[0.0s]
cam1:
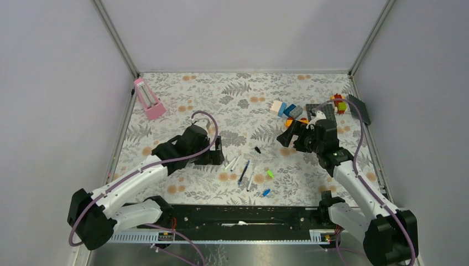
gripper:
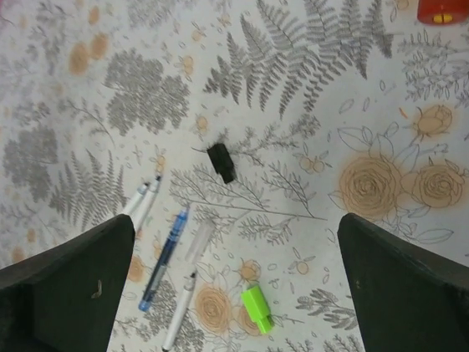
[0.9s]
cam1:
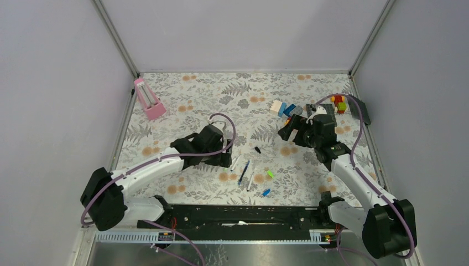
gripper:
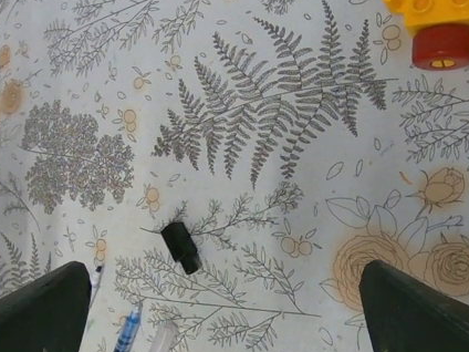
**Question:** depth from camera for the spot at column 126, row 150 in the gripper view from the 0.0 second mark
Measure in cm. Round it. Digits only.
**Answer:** 38

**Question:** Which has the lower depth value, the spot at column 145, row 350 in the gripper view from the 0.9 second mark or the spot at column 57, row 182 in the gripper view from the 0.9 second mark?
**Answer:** spot at column 145, row 350 in the gripper view from the 0.9 second mark

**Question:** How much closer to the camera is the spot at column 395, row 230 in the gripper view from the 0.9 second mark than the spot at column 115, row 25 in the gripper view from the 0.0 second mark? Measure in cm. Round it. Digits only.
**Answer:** 15

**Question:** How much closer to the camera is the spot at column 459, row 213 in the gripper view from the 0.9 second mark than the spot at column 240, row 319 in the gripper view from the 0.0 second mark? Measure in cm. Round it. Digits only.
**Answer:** 7

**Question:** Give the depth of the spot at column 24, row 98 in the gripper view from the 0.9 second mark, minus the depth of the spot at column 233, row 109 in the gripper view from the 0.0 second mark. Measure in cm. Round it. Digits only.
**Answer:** 10

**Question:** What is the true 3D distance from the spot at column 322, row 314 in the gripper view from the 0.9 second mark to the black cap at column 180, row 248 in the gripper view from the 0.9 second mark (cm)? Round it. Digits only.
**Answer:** 10

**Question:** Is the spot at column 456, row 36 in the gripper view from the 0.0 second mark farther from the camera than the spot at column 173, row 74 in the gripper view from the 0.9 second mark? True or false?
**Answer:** false

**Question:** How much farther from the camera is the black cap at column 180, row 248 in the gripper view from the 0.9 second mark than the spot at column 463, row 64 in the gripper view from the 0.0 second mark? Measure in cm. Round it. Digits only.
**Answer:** 9

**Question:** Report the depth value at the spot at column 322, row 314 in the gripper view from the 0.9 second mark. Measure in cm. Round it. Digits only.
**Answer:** 26

